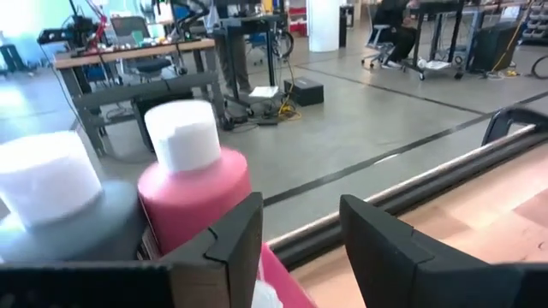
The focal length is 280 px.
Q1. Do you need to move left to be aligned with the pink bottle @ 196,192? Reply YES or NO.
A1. YES

